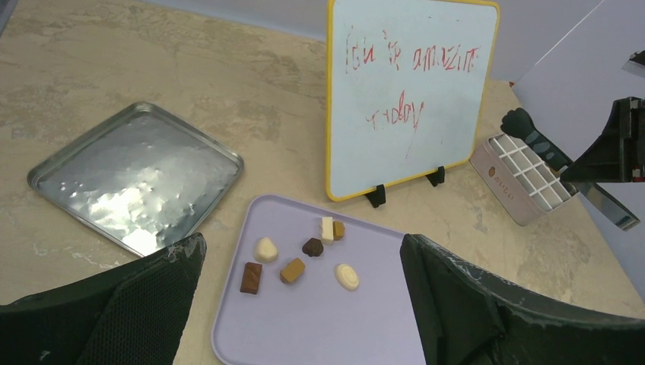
Nudging the brown bar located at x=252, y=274 sideways with fingers on its right side in the camera's view: away from the gripper or toward the gripper? Answer: Away from the gripper.
With pixel x growing to the right, is the gripper's x-coordinate larger or smaller than the brown bar's in the camera image? Answer: Larger.
